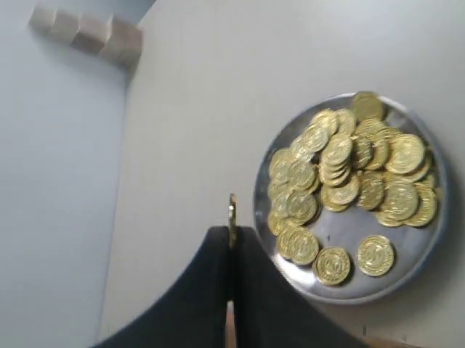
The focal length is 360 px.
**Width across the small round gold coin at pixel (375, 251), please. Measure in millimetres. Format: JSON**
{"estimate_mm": 30}

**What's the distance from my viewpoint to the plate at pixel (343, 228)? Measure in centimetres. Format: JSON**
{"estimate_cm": 33.2}

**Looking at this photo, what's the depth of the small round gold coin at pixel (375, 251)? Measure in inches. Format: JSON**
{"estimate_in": 11.8}

